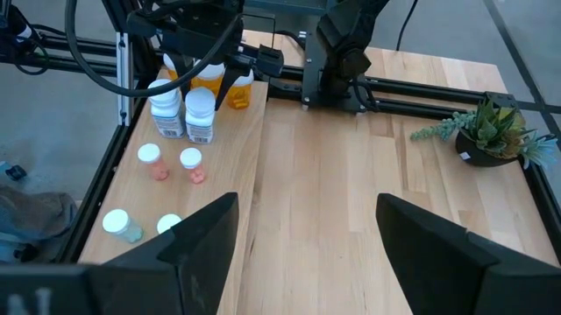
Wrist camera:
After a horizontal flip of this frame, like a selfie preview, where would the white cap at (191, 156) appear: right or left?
Right
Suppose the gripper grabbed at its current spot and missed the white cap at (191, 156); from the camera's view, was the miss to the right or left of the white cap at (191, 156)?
Right
